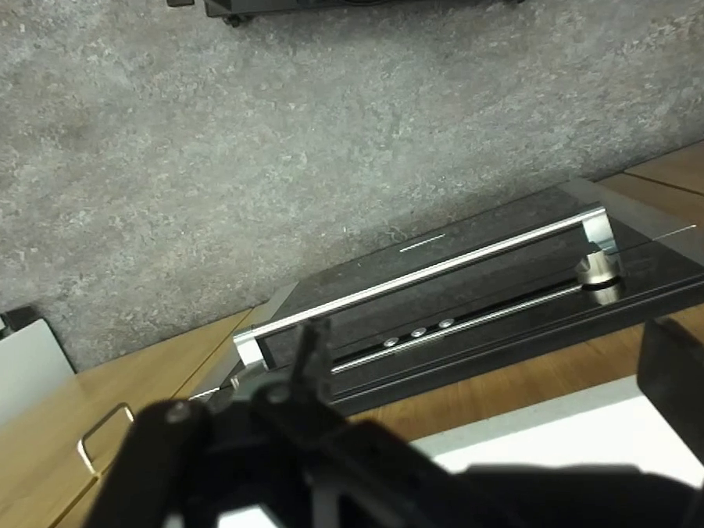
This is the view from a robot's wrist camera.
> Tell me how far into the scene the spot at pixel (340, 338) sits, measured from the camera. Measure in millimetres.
Maybe 661 millimetres.
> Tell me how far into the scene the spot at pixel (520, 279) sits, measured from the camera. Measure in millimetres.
Maybe 614 millimetres.
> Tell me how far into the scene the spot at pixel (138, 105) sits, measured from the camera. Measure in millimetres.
Maybe 1273 millimetres.
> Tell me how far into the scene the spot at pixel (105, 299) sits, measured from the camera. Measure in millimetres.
Maybe 1392 millimetres.
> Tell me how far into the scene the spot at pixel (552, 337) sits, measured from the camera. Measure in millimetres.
Maybe 481 millimetres.
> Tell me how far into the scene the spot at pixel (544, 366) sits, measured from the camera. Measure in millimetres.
Maybe 466 millimetres.
